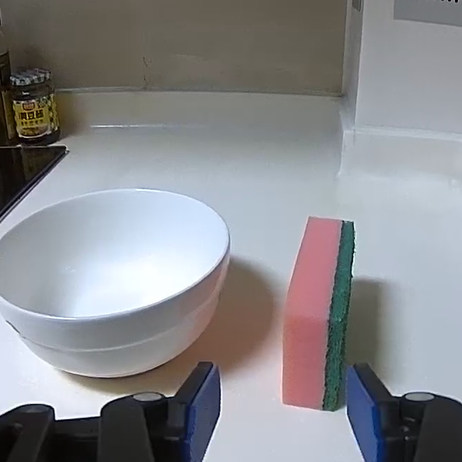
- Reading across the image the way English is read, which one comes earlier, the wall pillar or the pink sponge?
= the pink sponge
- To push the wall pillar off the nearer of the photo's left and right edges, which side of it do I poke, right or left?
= left
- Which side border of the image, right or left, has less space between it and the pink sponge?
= right
